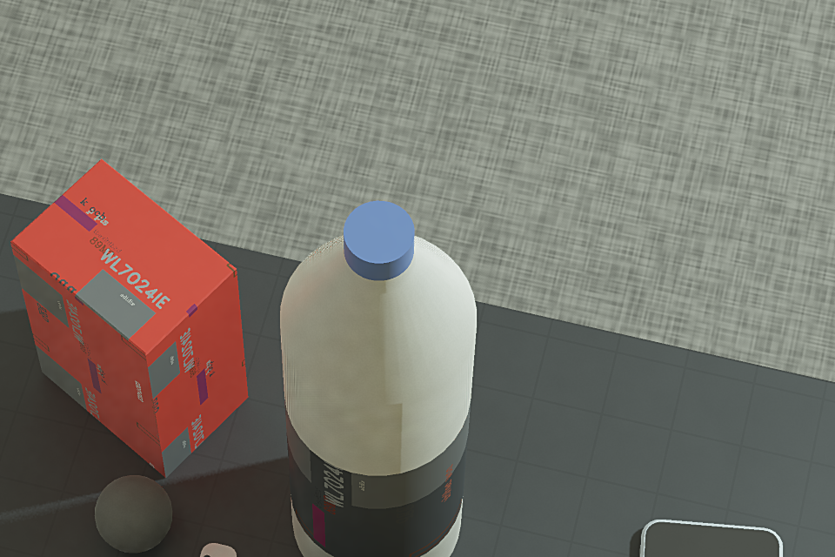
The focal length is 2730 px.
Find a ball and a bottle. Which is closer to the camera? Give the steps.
Ball: at (133, 513), depth ~ 138.3 cm
Bottle: at (377, 391), depth ~ 119.5 cm
Comparison: 119.5 < 138.3
Closer to the camera: bottle
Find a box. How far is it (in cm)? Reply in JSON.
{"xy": [133, 316], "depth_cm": 131.2}
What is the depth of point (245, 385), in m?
1.440
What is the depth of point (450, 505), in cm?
134.9
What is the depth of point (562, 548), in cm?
141.9
